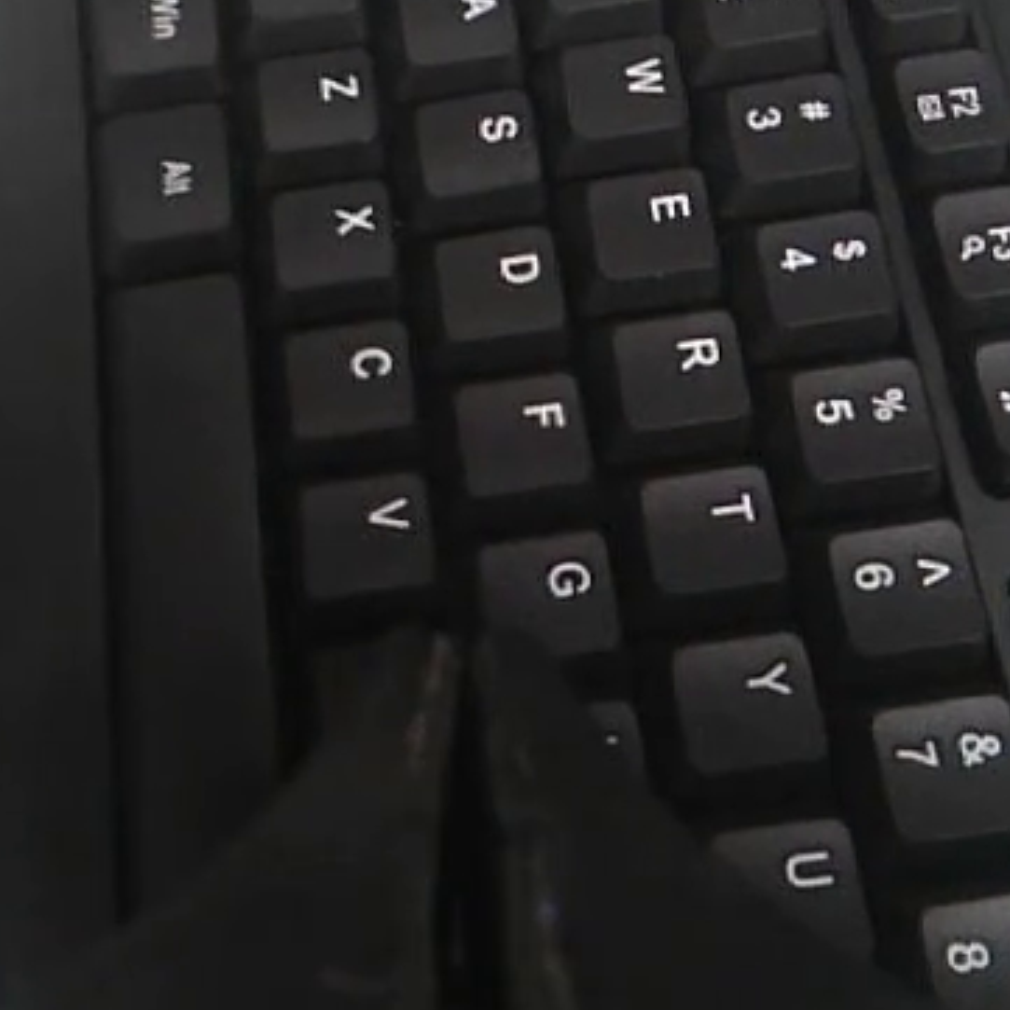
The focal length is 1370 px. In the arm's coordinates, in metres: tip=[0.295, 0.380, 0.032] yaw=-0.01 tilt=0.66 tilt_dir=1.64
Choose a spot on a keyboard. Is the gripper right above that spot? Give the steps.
Keyboard: pixel (574, 222)
Where the gripper would land: (468, 812)
Gap right in the picture ≈ 0.012 m
Gap up in the picture ≈ 0.068 m
Picture right, in the arm's axes = (cos(yaw), sin(yaw)) = (cos(-0.01), sin(-0.01)) = (1.000, -0.010)
Picture up, in the arm's axes = (-sin(yaw), cos(yaw)) = (0.010, 1.000)
Move = gap right · picture right + gap up · picture up = 0.012 · (1.000, -0.010) + 0.068 · (0.010, 1.000) = (0.013, 0.068) m
Goal = tip + move = (0.295, 0.380) + (0.013, 0.068) = (0.308, 0.448) m
Length of the move = √(0.013² + 0.068²) = 0.069 m
Lined up (within 0.02 m)? 0.069 ≥ 0.02, so no
